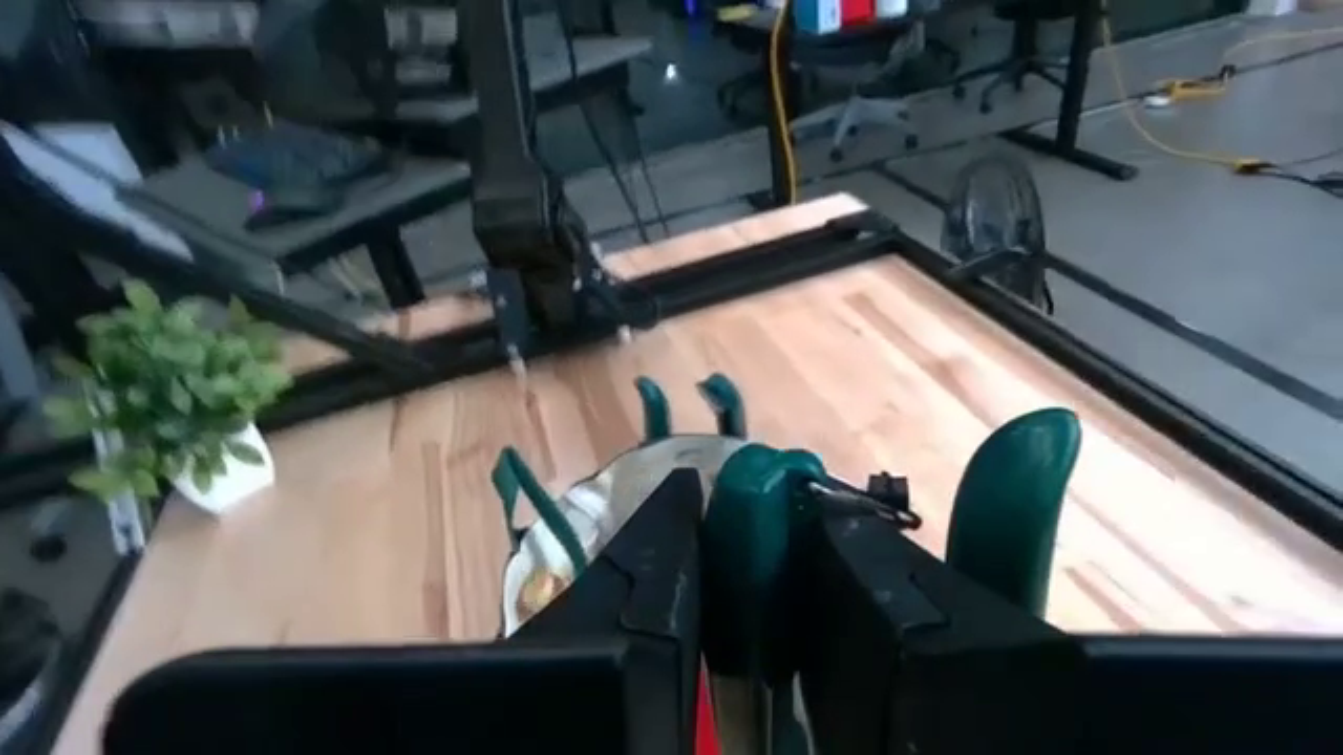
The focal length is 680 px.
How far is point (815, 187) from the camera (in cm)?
314.7
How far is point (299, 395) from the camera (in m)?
0.636
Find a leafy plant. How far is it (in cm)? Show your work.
Pixel: (171, 389)
Opposite edges: (145, 503), (186, 298)
Size in pixels = √((186 − 145)² + (503 − 298)²) = 209 px
Actual size ≈ 14.8 cm
Distance from the camera = focal length × actual size / size in pixels = 680 × 14.8 / 209 = 48.2 cm
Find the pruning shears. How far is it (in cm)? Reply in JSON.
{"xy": [1018, 493], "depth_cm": 7.2}
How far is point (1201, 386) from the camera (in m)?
1.749
